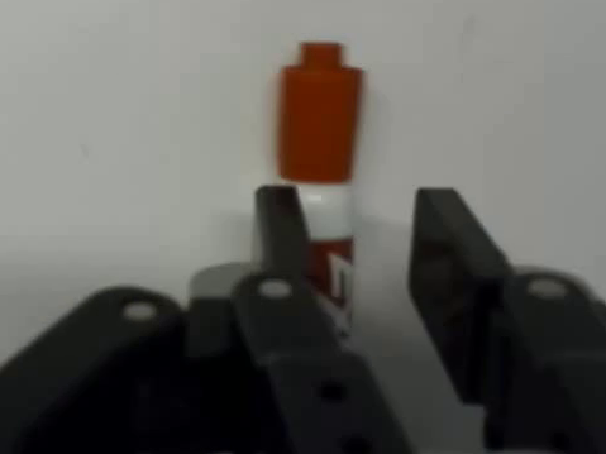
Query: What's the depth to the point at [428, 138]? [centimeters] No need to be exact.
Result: approx. 21 centimeters
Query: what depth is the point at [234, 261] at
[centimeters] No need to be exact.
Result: approx. 20 centimeters
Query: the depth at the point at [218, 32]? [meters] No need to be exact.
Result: approx. 0.19 meters
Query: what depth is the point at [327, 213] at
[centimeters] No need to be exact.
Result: approx. 20 centimeters
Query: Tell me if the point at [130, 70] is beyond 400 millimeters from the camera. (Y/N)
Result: N
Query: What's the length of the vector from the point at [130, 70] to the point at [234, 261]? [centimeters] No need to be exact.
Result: approx. 5 centimeters
